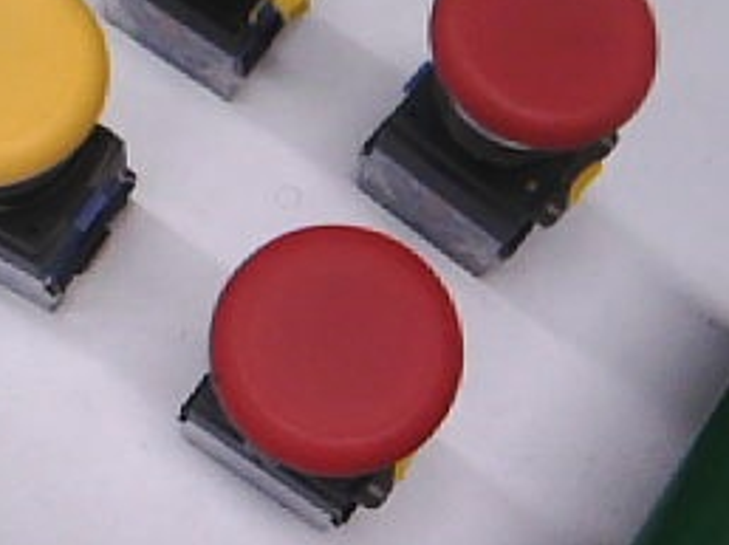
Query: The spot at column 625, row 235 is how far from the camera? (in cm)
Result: 30.0
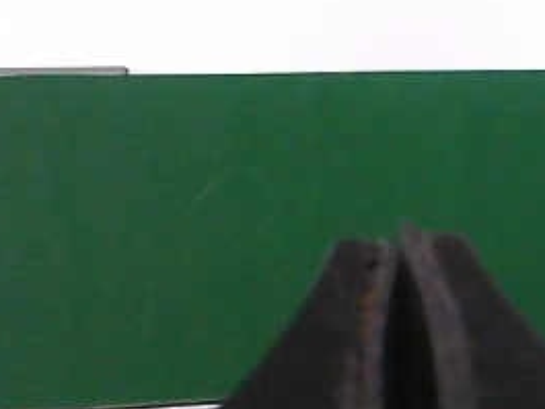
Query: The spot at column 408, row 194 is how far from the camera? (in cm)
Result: 37.6
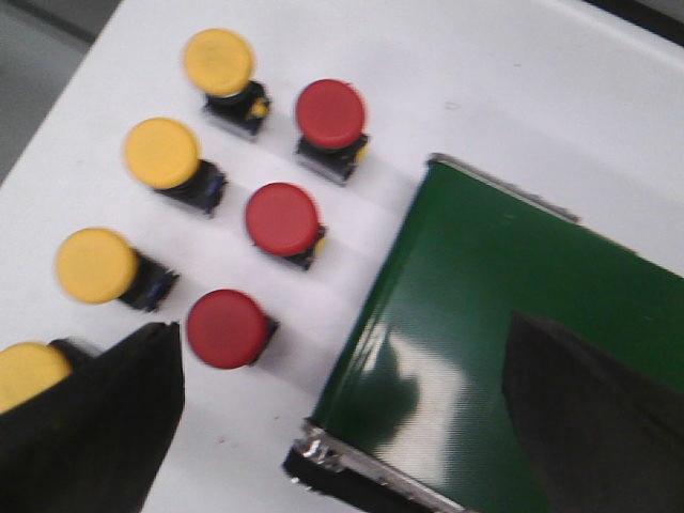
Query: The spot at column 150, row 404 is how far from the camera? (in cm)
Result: 9.6
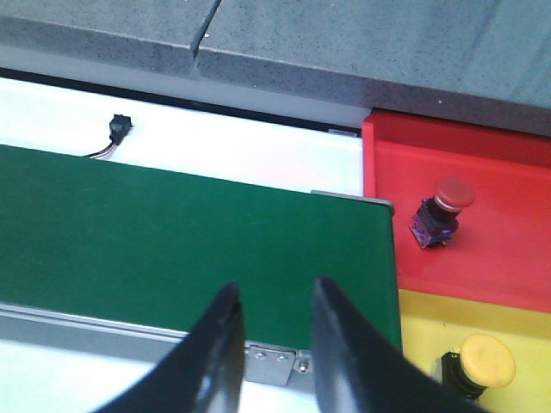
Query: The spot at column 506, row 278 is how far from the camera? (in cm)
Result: 41.9
